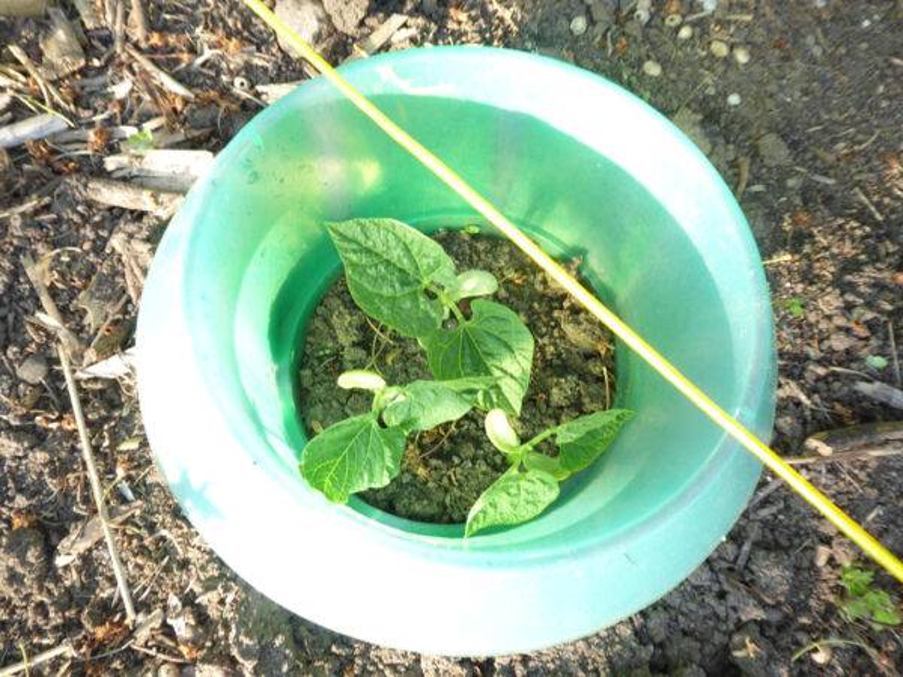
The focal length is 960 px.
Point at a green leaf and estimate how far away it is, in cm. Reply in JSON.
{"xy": [393, 273], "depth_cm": 35.8}
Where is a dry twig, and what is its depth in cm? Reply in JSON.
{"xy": [85, 441], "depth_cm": 43.7}
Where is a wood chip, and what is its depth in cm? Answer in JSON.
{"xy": [163, 167], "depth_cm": 46.2}
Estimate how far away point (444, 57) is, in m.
0.358
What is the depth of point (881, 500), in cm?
41.1
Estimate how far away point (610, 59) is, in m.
0.469
